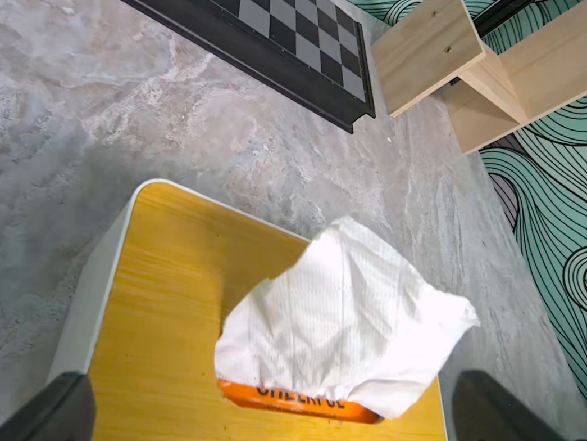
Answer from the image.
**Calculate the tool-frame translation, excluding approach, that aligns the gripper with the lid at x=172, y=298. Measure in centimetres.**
It's 4.1 cm to the left and 2.4 cm down in the gripper's frame.

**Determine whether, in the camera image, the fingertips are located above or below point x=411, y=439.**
In the camera image, the fingertips are above point x=411, y=439.

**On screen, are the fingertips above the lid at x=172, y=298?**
No.

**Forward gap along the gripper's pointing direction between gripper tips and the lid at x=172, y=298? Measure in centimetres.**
Looks like 5.5 cm.

